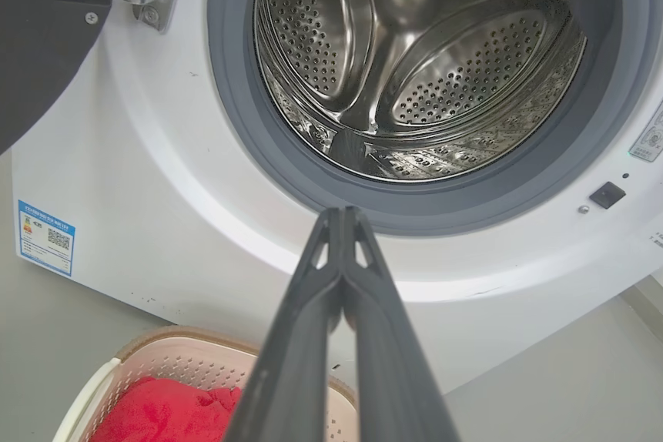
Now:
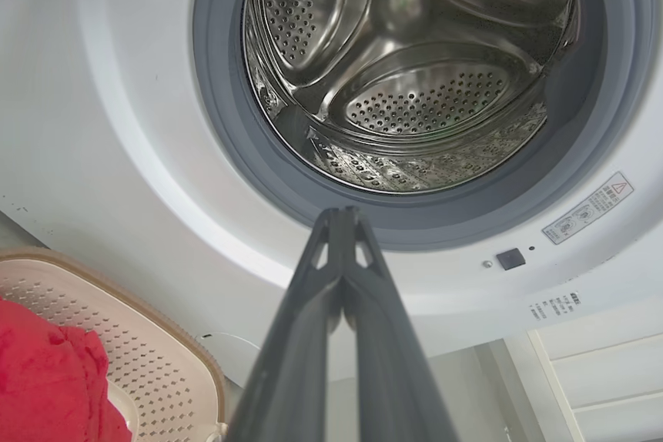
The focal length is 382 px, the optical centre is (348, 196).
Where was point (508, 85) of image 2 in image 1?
[546, 23]
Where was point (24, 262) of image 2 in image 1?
[161, 341]
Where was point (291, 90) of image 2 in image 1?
[337, 117]
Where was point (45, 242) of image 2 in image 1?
[177, 322]
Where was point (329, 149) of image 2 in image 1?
[391, 156]
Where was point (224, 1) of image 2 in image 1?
[235, 65]
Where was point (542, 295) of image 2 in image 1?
[659, 221]
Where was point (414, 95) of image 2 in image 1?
[453, 72]
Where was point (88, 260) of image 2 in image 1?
[215, 327]
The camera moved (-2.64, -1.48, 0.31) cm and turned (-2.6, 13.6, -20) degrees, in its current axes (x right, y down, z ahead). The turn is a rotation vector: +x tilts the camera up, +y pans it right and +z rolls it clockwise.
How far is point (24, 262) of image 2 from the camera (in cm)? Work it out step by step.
In image 1: (161, 341)
Lens distortion: too large to triangulate
Estimated depth ~ 34.3 cm
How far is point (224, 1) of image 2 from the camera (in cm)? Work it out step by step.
In image 1: (235, 65)
Lens distortion: small
Without the rotation = (235, 65) rotated by (2.6, -13.6, 20) degrees = (189, -19)
Parallax in x = 189 - 224 = -35 px
Pixels from centre = 189 - 348 = -159 px
Depth = (focal length * move right - pixels from centre * move ahead) / parallax = (382 * (-2.64) - (-159) * 0.31) / (-35) = (-1008.48 - (-49.29)) / (-35) = -959.19 / (-35) = 27.4 cm
